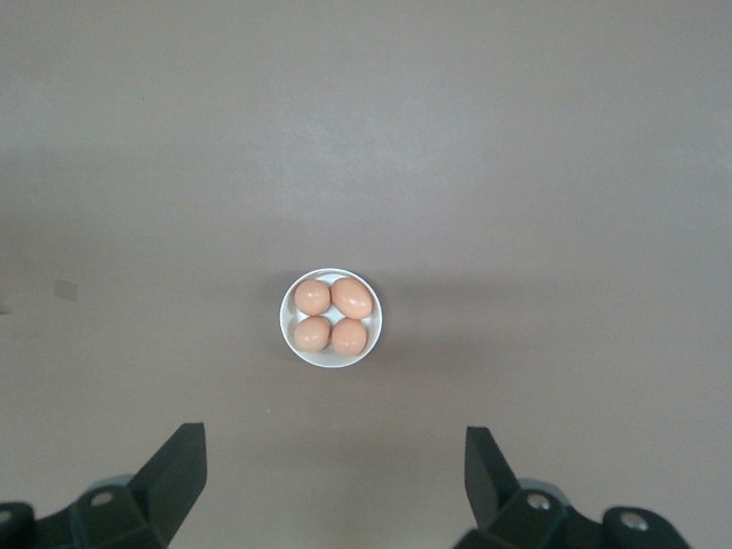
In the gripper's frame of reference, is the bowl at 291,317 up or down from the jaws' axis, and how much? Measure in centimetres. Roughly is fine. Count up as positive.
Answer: -3
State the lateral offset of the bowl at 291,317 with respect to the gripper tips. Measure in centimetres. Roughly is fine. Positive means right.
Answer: -8
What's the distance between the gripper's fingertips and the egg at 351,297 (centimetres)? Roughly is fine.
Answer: 35
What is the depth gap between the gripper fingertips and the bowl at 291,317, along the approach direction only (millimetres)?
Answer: 374
